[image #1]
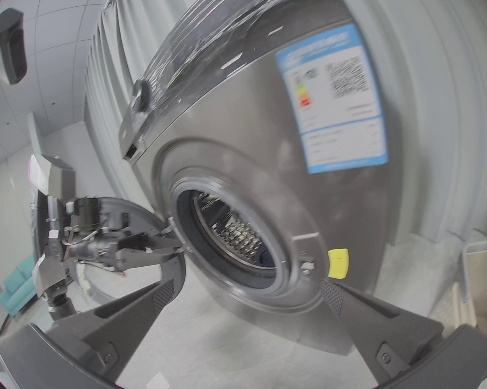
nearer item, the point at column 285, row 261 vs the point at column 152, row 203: the point at column 285, row 261
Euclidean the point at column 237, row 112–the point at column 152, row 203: 417mm
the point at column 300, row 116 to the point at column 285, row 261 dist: 201mm
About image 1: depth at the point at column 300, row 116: 123mm
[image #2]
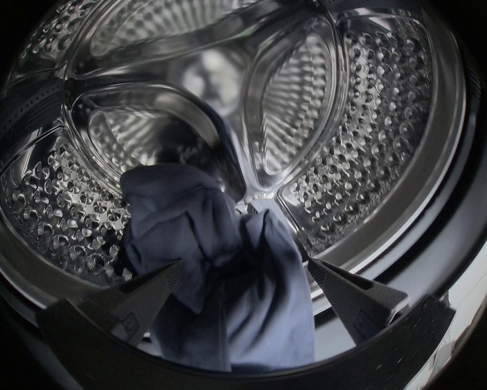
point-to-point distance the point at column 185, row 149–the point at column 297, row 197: 246mm
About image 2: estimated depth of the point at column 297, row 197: 283mm
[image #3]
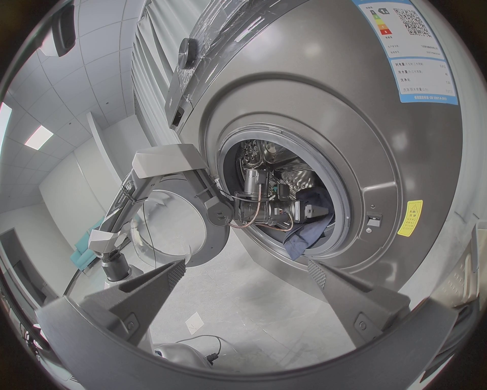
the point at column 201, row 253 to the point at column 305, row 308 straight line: 474mm
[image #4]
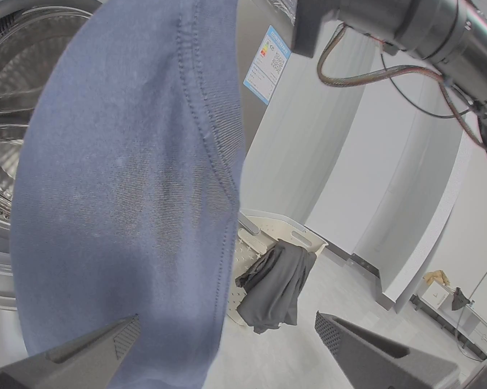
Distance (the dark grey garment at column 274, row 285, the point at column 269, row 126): 1003mm
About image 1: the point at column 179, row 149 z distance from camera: 253mm
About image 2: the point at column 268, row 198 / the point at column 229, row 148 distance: 157mm
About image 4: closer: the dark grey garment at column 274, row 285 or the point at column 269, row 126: the dark grey garment at column 274, row 285
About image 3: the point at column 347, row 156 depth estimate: 122mm
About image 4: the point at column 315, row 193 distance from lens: 2219mm
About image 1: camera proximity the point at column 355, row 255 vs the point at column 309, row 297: the point at column 355, row 255
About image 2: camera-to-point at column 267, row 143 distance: 250mm
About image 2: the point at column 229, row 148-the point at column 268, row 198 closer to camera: the point at column 229, row 148
